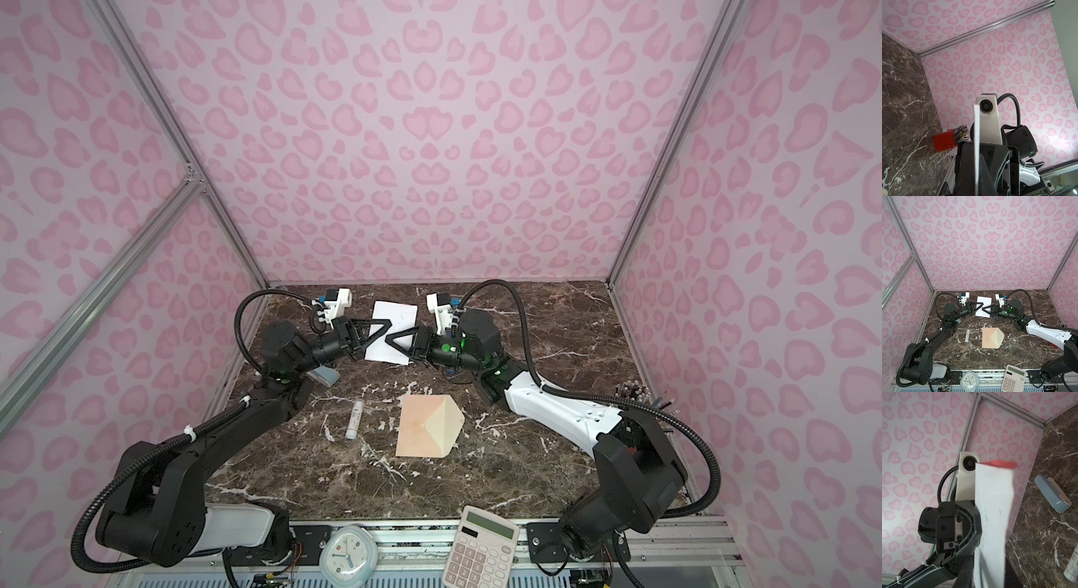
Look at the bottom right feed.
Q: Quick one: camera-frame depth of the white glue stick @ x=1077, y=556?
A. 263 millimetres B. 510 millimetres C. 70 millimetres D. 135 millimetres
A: A.
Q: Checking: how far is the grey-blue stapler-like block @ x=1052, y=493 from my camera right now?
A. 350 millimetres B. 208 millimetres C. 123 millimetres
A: A.
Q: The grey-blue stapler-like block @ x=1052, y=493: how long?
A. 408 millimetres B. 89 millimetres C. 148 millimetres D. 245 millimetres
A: C.
